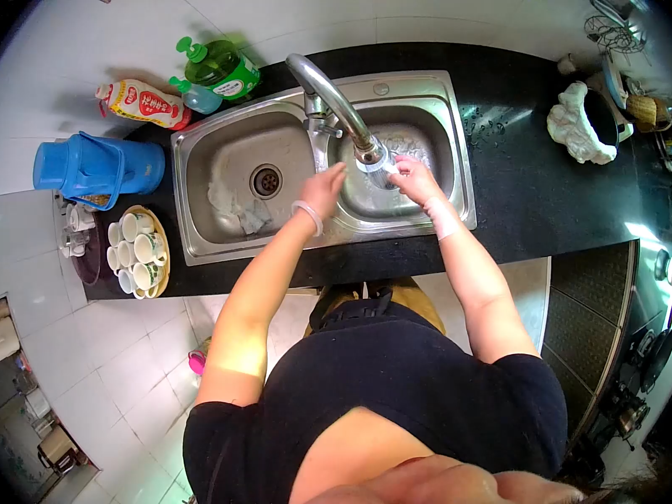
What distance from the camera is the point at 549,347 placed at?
1.13 meters

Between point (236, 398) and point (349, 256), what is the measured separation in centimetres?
39.9

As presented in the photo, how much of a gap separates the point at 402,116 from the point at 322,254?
0.42m

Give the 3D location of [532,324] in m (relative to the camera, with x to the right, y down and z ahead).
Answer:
(1.269, 0.467, 1.262)

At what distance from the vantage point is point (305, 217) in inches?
16.36

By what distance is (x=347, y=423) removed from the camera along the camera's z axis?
7.19 inches

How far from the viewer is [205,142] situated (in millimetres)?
657

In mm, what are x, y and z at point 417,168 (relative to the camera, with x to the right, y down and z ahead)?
(139, -145, 412)

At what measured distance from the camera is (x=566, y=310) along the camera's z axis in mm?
1000

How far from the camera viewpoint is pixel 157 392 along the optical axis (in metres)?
1.11

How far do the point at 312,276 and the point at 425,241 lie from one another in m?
0.27

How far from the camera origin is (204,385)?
23.4 centimetres

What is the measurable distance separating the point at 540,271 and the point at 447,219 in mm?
1298

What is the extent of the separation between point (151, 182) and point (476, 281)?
0.82 m

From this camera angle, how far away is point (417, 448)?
0.15 meters

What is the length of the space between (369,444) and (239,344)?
0.664ft

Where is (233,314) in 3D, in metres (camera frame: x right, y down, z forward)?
(-0.141, 0.085, 0.327)

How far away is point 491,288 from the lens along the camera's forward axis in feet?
1.07
